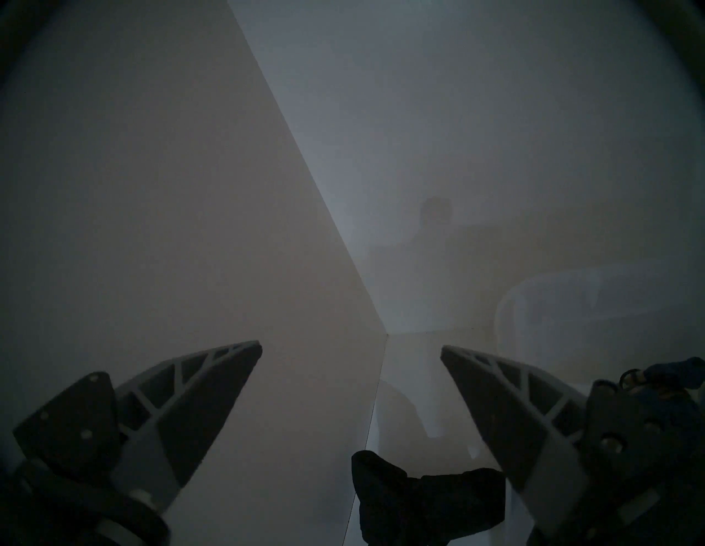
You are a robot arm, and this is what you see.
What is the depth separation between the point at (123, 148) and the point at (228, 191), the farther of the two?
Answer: Roughly 7.4 cm farther from the camera.
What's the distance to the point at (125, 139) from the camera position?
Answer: Roughly 13.6 cm from the viewpoint.
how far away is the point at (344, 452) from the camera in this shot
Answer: About 30.9 cm.
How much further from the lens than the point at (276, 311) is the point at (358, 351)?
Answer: 14.0 cm, approximately.
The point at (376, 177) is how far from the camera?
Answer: Somewhere near 31.5 cm.
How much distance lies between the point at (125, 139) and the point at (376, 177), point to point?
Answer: approx 24.7 cm
